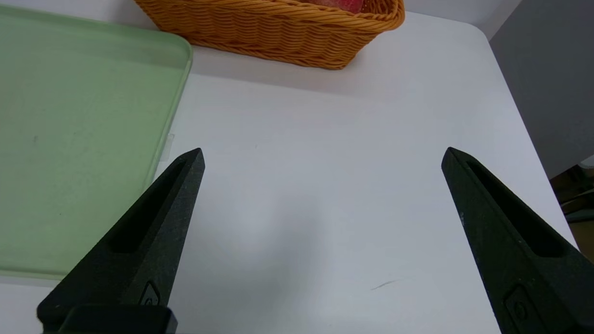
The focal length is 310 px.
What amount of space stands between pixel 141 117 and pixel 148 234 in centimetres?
25.0

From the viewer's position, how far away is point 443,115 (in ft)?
1.20

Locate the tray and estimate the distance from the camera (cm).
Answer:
(57,140), 26.7 cm

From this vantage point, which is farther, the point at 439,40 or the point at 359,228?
the point at 439,40

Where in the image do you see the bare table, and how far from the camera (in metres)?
(321,188), 0.286 metres

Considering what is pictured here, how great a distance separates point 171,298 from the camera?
0.718ft

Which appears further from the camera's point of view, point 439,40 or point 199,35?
point 439,40

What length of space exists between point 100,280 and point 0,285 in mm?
219

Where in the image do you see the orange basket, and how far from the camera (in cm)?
(274, 29), 31.8 cm

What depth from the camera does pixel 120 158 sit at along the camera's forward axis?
0.879ft

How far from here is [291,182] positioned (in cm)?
28.5

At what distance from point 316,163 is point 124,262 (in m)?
0.24

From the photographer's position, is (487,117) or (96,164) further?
(487,117)

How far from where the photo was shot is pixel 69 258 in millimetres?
219

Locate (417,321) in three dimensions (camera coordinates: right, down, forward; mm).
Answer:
(92, 119, 237)

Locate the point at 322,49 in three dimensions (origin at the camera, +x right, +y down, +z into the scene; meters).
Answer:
(0.028, -0.128, 0.342)

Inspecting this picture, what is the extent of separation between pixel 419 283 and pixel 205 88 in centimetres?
27.5

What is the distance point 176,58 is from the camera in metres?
0.34

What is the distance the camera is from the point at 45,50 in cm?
31.7

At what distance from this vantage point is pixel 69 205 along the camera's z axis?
0.24 metres
